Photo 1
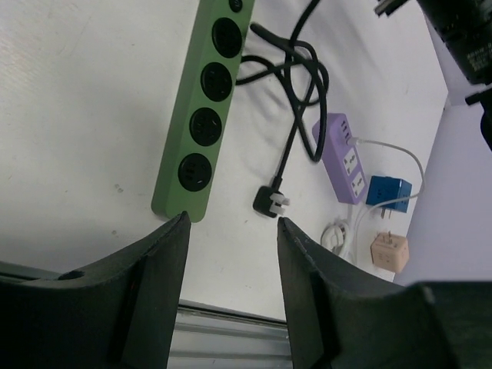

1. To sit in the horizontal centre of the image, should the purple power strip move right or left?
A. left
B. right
A
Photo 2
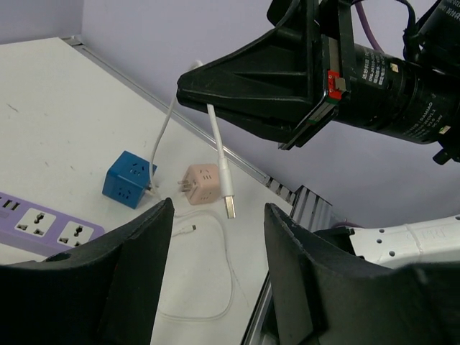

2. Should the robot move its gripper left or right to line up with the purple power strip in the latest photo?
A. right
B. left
B
